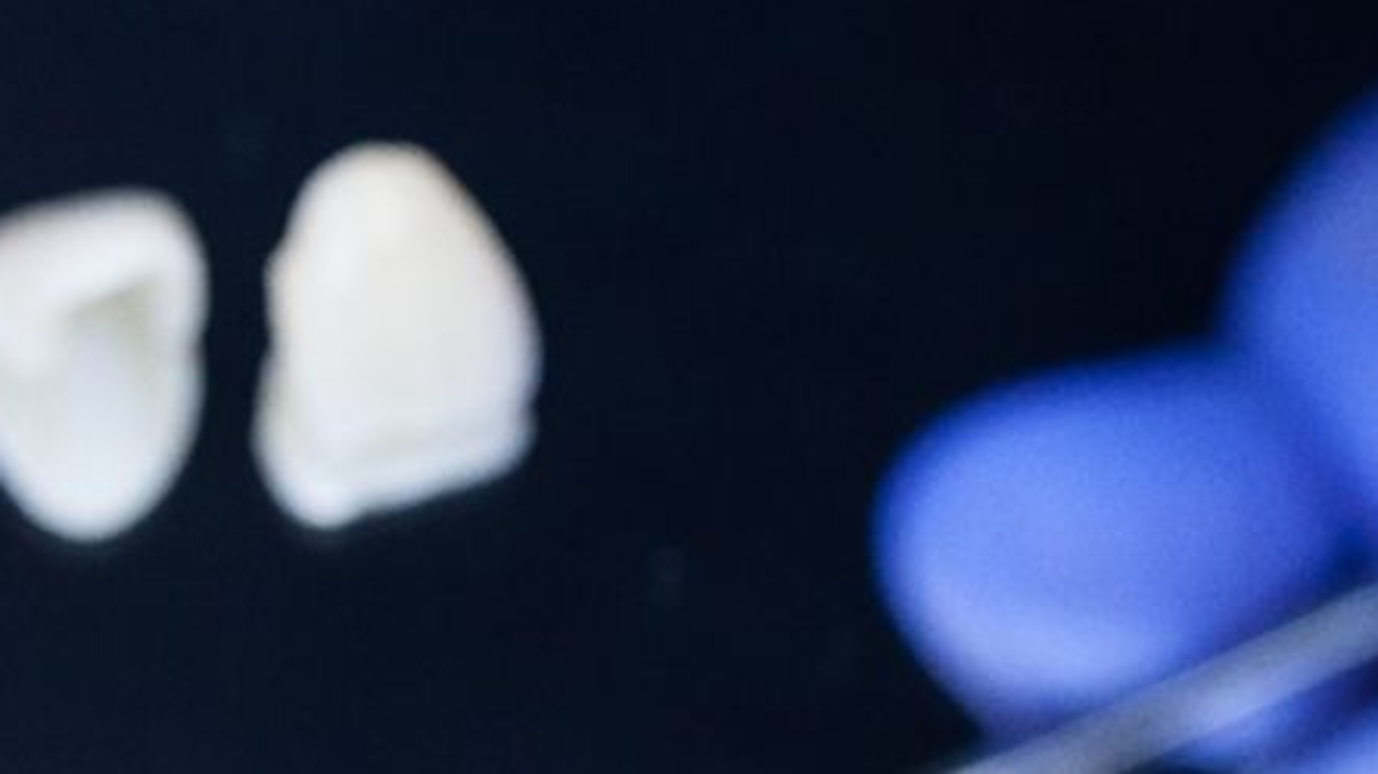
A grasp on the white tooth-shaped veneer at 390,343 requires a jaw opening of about 0.4 inches.
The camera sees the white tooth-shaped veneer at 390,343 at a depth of 6.2 inches.
